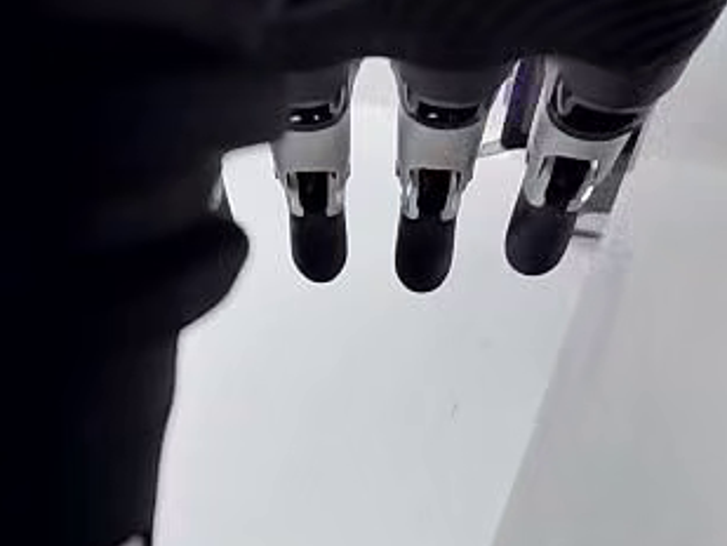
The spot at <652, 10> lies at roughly 8.6 centimeters from the camera.
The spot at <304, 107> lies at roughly 16.2 centimeters from the camera.
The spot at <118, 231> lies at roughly 5.2 centimeters from the camera.
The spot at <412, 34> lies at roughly 8.5 centimeters from the camera.
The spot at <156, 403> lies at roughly 6.0 centimeters from the camera.
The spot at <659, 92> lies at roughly 12.0 centimeters from the camera.
